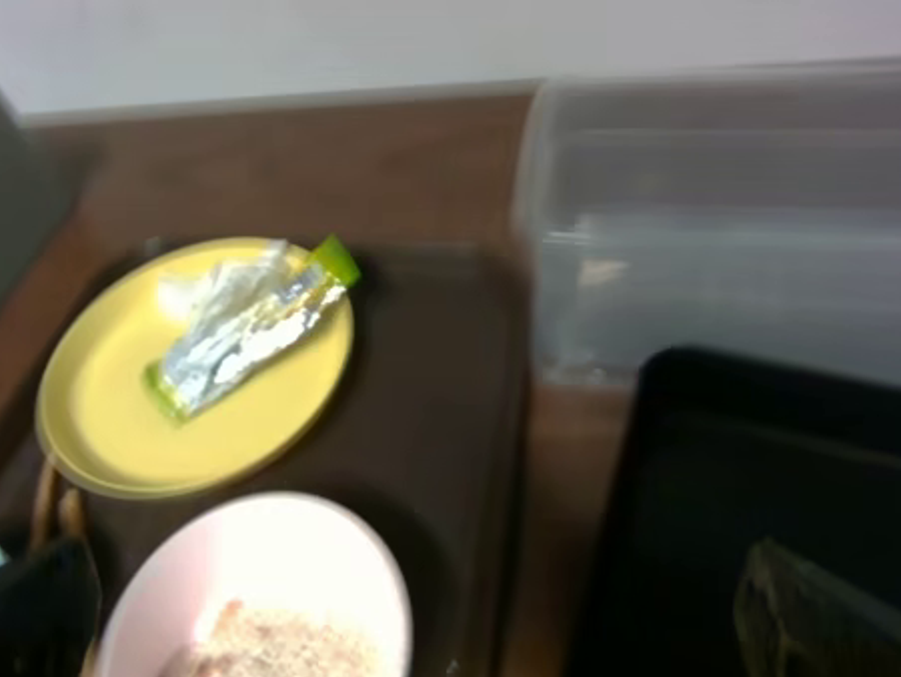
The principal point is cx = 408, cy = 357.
Query: Determine where the small yellow-green printed snack wrapper lies with respect to the gripper's fingertips, reporting x, y, z in mm with camera axes x forward, y left, z up.
Result: (272, 97, 45)
